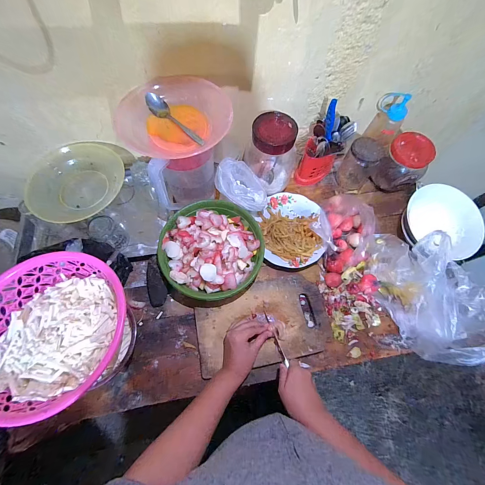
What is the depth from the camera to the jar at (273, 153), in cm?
63.9
